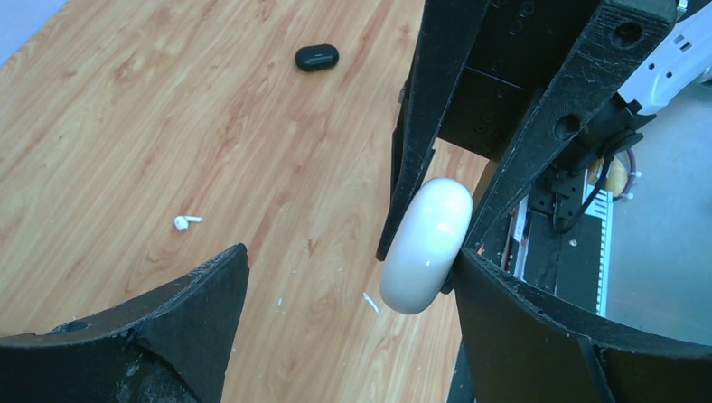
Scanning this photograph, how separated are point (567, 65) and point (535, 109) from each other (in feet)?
0.056

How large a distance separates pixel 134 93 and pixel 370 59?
347 millimetres

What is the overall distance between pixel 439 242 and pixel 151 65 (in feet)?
1.911

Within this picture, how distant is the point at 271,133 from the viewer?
1.768ft

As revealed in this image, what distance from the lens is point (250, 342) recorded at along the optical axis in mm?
423

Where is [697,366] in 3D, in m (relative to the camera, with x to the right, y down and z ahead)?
(0.040, 0.019, 0.045)

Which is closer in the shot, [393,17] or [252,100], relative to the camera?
[252,100]

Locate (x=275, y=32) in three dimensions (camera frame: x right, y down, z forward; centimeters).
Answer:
(-12.8, -26.6, 61.8)

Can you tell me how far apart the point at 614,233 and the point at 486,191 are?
1.588 feet

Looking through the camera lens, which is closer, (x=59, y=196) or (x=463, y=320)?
(x=463, y=320)

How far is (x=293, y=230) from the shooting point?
483 mm

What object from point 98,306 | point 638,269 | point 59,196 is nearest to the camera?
point 98,306

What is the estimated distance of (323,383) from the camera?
41.3cm

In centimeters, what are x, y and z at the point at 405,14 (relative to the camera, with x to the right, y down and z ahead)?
(8.4, -31.7, 66.8)

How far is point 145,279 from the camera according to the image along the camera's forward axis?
43.8 centimetres

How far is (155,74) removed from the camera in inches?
22.01

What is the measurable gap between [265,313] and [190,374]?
1.179ft

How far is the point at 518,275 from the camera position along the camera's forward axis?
48.9cm

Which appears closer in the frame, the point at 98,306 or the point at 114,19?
the point at 98,306

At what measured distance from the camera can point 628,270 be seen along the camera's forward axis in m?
0.508

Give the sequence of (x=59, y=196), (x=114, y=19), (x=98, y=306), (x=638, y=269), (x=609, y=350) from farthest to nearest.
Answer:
(x=114, y=19), (x=638, y=269), (x=59, y=196), (x=98, y=306), (x=609, y=350)

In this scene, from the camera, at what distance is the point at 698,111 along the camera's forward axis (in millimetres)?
643

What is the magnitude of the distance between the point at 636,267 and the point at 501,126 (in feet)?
1.509
